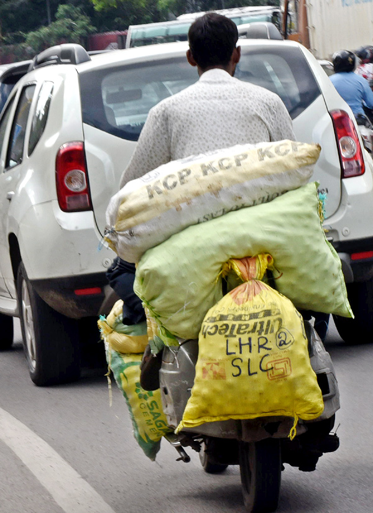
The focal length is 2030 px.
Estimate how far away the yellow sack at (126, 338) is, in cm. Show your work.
Opposite edges: (107, 315), (144, 351)
Real size ≈ 19.9 cm
Size in the image = √((144 - 107)² + (351 - 315)²) = 52 px
Distance from the camera = focal length · real size / size in the image = 2030 · 19.9 / 52 = 776.9 cm
